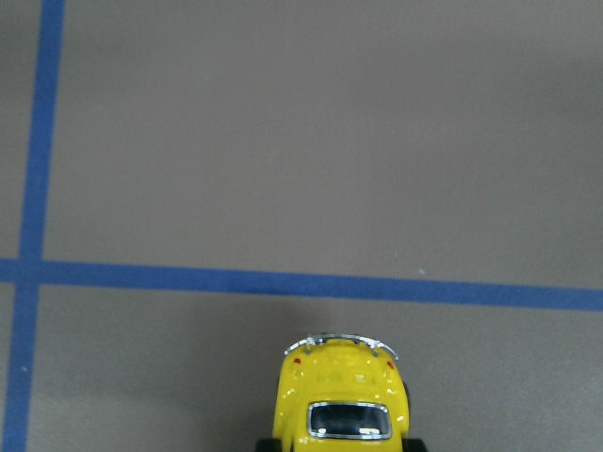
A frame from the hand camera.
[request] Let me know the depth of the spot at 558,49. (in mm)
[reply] ~239 millimetres
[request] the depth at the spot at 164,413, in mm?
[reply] ~204 millimetres
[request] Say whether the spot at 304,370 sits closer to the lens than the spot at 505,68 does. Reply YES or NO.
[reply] YES
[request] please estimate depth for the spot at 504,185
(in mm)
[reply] ~226 millimetres
